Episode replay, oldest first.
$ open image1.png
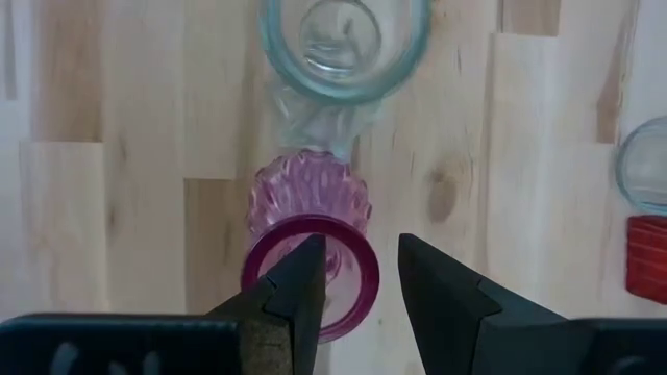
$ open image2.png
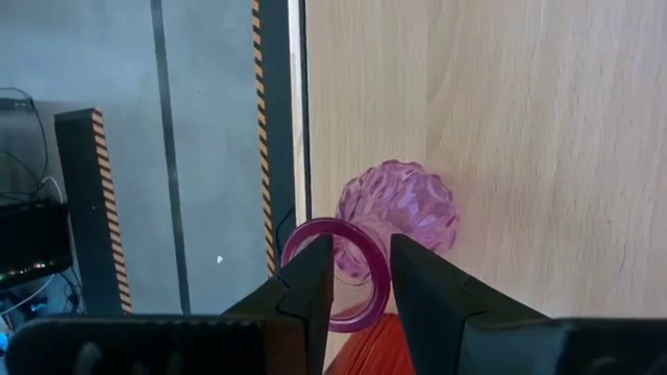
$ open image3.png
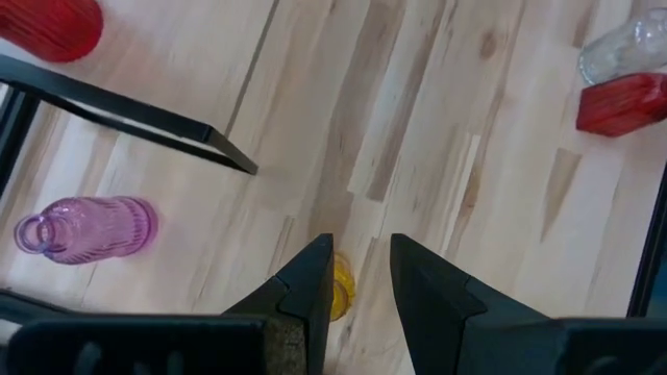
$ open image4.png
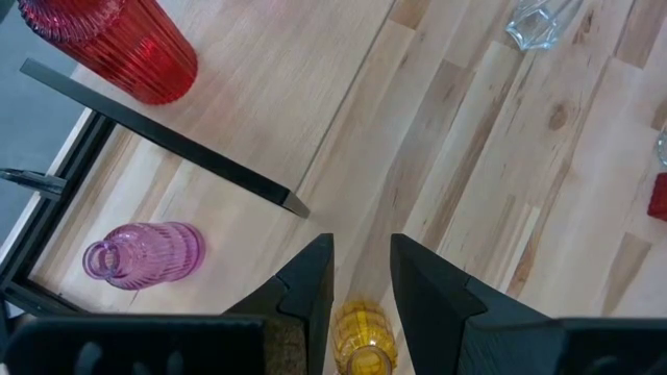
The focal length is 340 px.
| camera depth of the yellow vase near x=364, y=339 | 0.280 m |
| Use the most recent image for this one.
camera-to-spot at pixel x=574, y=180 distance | 0.386 m |
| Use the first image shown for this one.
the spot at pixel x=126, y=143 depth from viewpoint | 0.189 m |
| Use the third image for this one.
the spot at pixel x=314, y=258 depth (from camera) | 0.084 m |
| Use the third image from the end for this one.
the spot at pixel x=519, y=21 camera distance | 0.165 m |
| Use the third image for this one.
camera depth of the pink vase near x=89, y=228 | 0.286 m |
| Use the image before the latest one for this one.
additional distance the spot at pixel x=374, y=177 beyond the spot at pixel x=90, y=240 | 0.104 m |
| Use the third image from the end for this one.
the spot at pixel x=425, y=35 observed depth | 0.185 m |
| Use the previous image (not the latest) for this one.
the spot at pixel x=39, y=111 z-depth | 0.379 m |
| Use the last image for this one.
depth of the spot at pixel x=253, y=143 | 0.248 m |
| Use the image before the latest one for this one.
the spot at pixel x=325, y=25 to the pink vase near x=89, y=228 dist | 0.324 m |
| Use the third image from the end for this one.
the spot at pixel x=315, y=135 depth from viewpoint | 0.224 m |
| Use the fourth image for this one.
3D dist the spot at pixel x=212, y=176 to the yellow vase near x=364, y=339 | 0.248 m |
